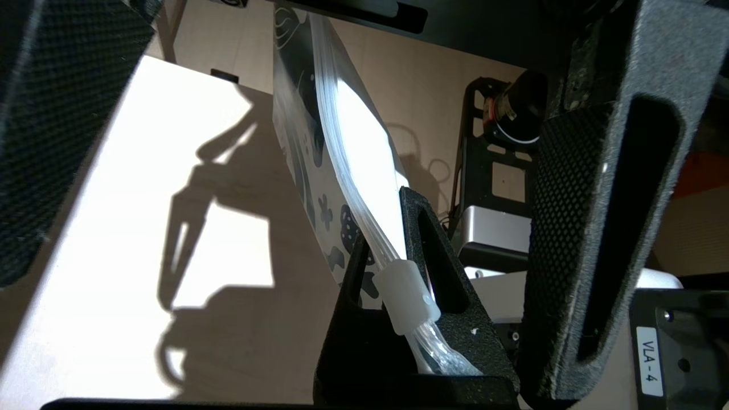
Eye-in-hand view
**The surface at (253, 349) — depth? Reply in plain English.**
Looking through the camera, the surface at (253, 349) is about 25 cm away.

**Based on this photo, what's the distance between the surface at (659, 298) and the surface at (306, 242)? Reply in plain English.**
Measured point to point, the surface at (659, 298) and the surface at (306, 242) are 24 cm apart.

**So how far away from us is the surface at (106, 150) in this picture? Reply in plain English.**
The estimated depth of the surface at (106, 150) from the camera is 25 cm.

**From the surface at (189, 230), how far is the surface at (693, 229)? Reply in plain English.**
The distance from the surface at (189, 230) to the surface at (693, 229) is 156 cm.

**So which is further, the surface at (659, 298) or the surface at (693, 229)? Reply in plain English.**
Between the surface at (659, 298) and the surface at (693, 229), the more distant from the lens is the surface at (693, 229).

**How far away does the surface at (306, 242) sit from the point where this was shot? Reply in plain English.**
In this image, the depth of the surface at (306, 242) is roughly 28 cm.

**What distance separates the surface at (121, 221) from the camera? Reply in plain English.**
The surface at (121, 221) sits 24 cm from the camera.

